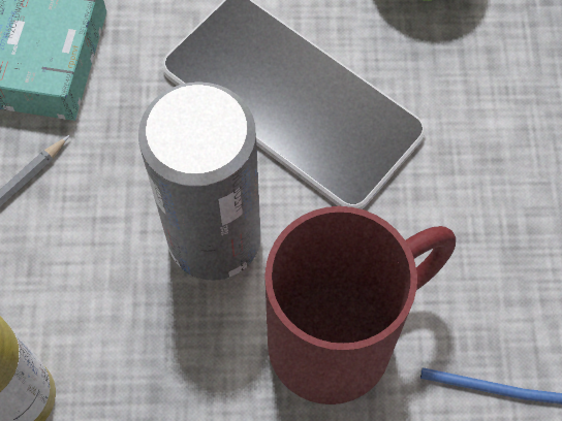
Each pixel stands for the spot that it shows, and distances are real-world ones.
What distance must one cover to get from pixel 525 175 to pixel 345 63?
13.2cm

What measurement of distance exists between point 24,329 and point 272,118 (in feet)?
0.61

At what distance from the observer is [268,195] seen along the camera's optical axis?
0.57 meters

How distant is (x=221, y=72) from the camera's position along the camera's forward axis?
0.59m

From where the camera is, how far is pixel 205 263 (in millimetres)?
519

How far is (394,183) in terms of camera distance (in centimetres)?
57.2

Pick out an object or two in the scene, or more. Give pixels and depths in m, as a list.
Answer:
- box [27,44]: 0.576 m
- phone [300,101]: 0.585 m

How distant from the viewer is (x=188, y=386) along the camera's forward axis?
523mm

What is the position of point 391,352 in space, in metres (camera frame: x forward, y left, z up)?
(0.473, -0.054, -0.070)

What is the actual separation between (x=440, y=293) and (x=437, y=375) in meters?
0.05

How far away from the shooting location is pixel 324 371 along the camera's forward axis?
45.6cm

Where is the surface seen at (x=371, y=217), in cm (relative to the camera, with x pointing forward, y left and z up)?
(44.3, -4.2, -0.3)

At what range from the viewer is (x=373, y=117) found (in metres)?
0.58

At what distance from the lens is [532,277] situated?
21.59 inches
